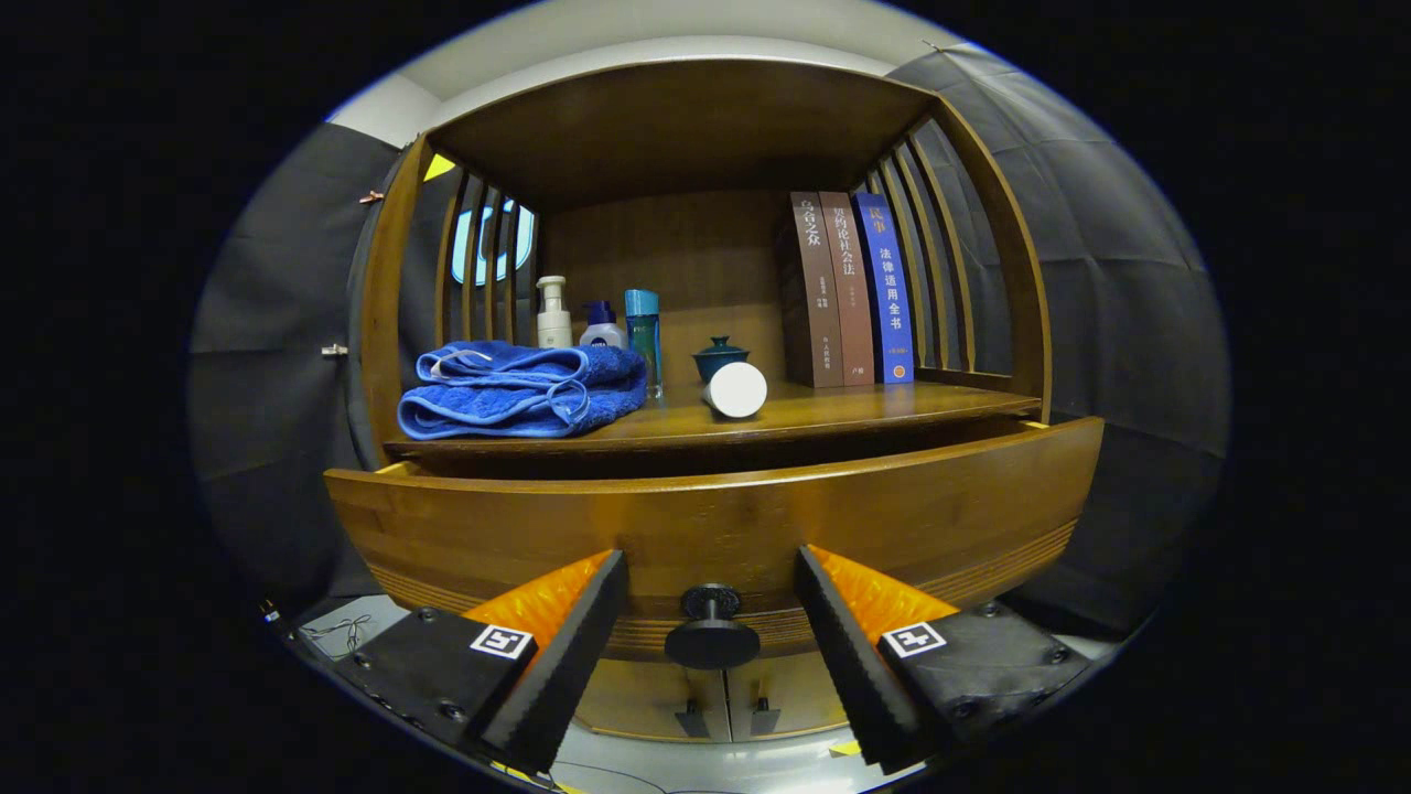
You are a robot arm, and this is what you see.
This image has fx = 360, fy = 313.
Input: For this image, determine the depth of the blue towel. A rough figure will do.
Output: around 8 inches
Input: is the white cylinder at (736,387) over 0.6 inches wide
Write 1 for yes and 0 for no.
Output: 1
